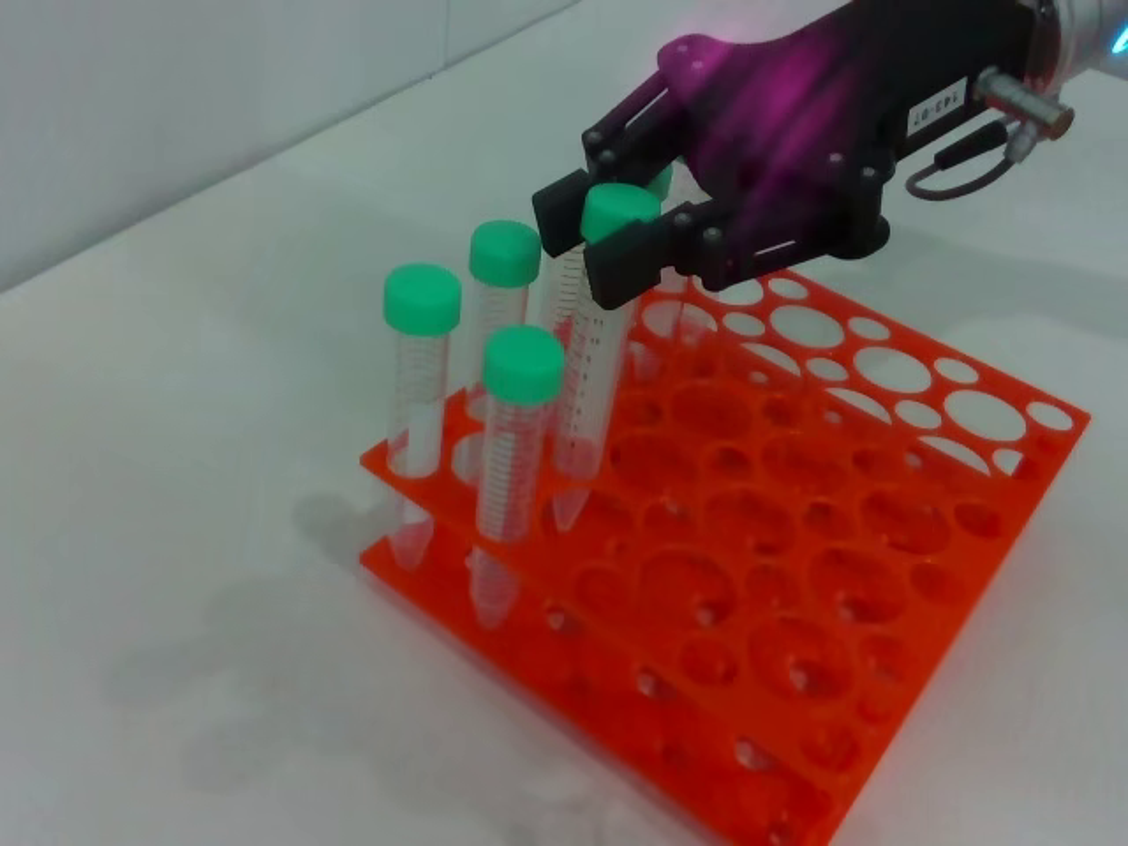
Query: Do you know how wide the cap is (centimeters)?
Result: Approx. 2cm
Query: Order the rack and the cap by distance to the camera: which is closest?
Result: The cap
